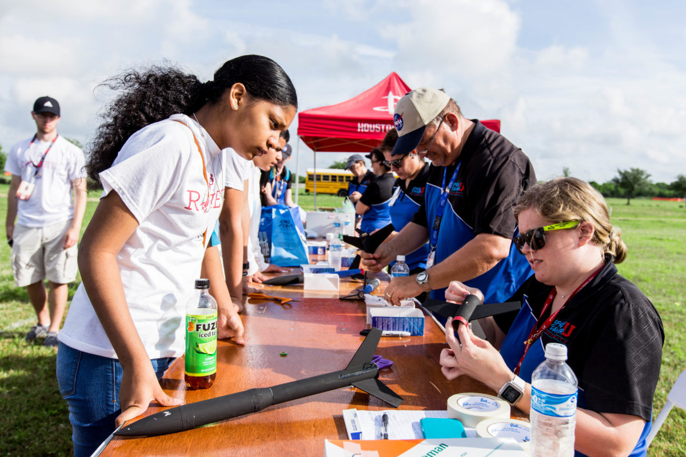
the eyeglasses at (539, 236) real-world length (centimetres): 16
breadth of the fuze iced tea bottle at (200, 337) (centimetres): 6
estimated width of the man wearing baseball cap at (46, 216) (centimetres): 48
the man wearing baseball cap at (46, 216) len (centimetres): 157
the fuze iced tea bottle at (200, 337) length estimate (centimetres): 24
